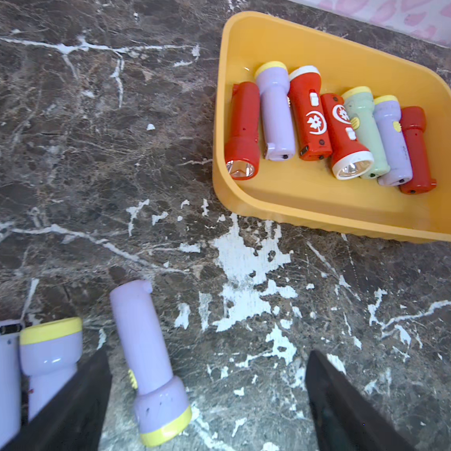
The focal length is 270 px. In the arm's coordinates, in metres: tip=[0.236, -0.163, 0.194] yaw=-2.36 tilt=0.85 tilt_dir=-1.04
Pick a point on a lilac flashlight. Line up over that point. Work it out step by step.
Lilac flashlight: pixel (147, 359)
Going straight down, the gripper lands at: (161, 334)
Error right in the picture: about -0.011 m
Error up in the picture: about -0.018 m
Picture right, in the arm's axes = (cos(yaw), sin(yaw)) = (cos(-2.36), sin(-2.36)) = (-0.710, -0.704)
Picture up, in the arm's axes = (-sin(yaw), cos(yaw)) = (0.704, -0.710)
Move = error right * picture right + error up * picture up = -0.011 * (-0.710, -0.704) + (-0.018) * (0.704, -0.710) = (-0.005, 0.021) m
Goal = tip + move = (0.236, -0.163) + (-0.005, 0.021) = (0.231, -0.142) m
Length of the move = sqrt((-0.005)^2 + 0.021^2) = 0.022 m
Lined up already (within 0.02 m)? 0.022 >= 0.02, so no
